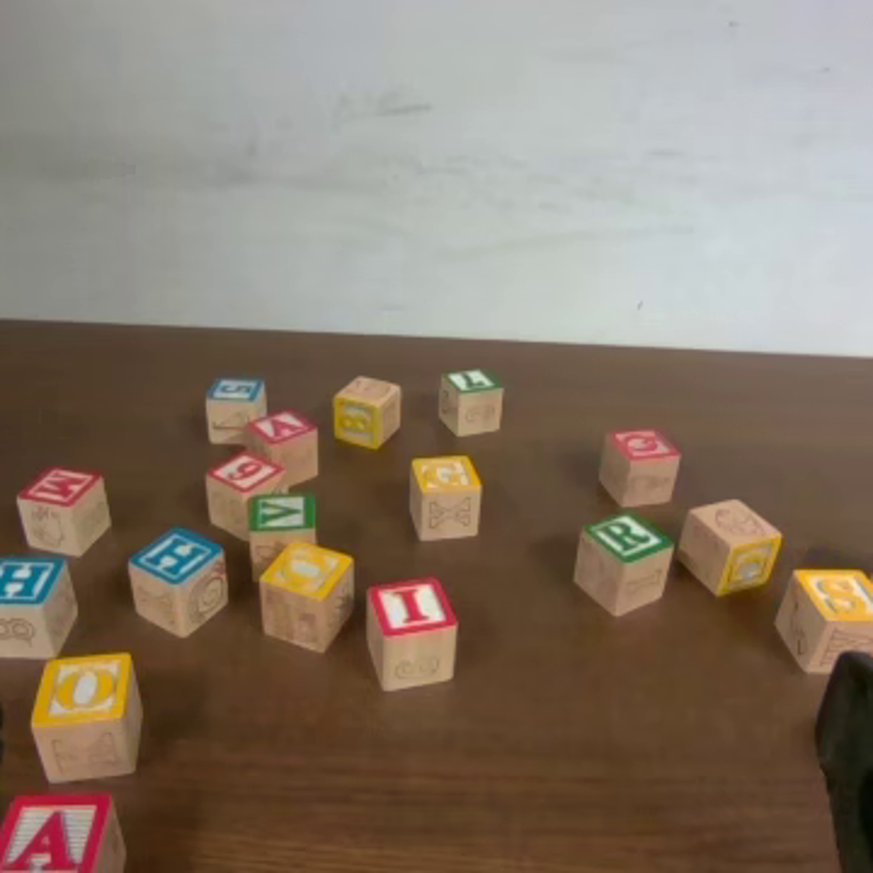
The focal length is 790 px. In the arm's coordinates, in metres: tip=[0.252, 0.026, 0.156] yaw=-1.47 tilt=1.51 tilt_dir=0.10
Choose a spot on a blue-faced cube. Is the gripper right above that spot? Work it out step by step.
Blue-faced cube: at (25, 597)
Spot straight below the gripper: below the image
Gap right in the image ≈ -0.141 m
Gap up in the image ≈ 0.177 m
Image right, in the arm's axes = (cos(yaw), sin(yaw)) = (cos(-1.47), sin(-1.47)) = (0.101, -0.995)
Image up, in the arm's axes = (-sin(yaw), cos(yaw)) = (0.995, 0.101)
Move = gap right × image right + gap up × image up = -0.141 × (0.101, -0.995) + 0.177 × (0.995, 0.101) = (0.162, 0.158) m
Goal = tip + move = (0.252, 0.026) + (0.162, 0.158) = (0.414, 0.184) m
Distance to move = √(0.162² + 0.158²) = 0.226 m
Lined up (within 0.02 m)? 0.226 ≥ 0.02, so no
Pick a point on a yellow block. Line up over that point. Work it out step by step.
Yellow block: at (83, 687)
Spot straight below the gripper: below the image
Gap right in the image ≈ -0.102 m
Gap up in the image ≈ 0.131 m
Image right, in the arm's axes = (cos(yaw), sin(yaw)) = (cos(-1.47), sin(-1.47)) = (0.101, -0.995)
Image up, in the arm's axes = (-sin(yaw), cos(yaw)) = (0.995, 0.101)
Move = gap right × image right + gap up × image up = -0.102 × (0.101, -0.995) + 0.131 × (0.995, 0.101) = (0.120, 0.115) m
Goal = tip + move = (0.252, 0.026) + (0.120, 0.115) = (0.372, 0.141) m
Distance to move = √(0.120² + 0.115²) = 0.166 m
Lined up already (within 0.02 m)? 0.166 ≥ 0.02, so no
